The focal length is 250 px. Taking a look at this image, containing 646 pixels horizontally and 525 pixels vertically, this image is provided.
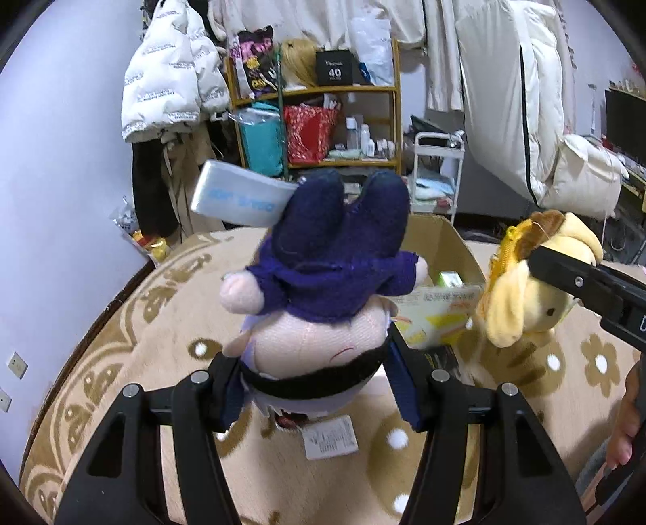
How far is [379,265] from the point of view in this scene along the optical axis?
75 mm

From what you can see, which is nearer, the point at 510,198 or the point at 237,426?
the point at 237,426

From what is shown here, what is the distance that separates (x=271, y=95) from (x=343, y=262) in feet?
3.40

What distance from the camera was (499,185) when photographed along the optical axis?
3.637 ft

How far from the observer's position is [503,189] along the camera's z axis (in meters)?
1.11

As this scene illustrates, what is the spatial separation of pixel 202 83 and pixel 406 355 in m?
1.02

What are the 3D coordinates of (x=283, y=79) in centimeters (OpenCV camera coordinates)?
(-15.2, -77.4, 83.1)

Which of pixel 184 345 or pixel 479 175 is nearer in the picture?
pixel 184 345

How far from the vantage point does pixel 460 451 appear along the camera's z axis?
0.04 meters

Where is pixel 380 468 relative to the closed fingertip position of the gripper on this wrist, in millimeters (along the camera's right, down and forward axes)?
(59, 162, 42)

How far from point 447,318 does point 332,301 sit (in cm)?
21.2

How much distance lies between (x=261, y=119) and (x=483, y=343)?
1.00m

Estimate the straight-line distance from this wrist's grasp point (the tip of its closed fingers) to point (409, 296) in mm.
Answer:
117

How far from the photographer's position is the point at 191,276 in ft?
1.43

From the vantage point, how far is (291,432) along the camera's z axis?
211 millimetres

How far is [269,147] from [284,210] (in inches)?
38.73

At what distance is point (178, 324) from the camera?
0.32 meters

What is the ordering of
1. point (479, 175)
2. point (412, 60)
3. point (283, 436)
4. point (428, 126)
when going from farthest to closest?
1. point (479, 175)
2. point (412, 60)
3. point (428, 126)
4. point (283, 436)

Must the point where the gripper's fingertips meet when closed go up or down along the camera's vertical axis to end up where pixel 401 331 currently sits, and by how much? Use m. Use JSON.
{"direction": "down", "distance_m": 0.038}

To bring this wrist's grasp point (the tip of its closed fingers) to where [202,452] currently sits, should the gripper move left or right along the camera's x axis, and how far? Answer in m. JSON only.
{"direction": "left", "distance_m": 0.028}

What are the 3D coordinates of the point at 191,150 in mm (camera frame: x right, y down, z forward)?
(-561, -498, 910)

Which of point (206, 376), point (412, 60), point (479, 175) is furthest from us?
point (479, 175)

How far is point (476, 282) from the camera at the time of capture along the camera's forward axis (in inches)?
8.93

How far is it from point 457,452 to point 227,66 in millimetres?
1178

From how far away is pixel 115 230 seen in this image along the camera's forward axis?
87.6 centimetres

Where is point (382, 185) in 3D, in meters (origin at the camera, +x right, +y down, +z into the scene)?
(0.019, -0.023, 0.069)

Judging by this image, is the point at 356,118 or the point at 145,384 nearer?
the point at 145,384
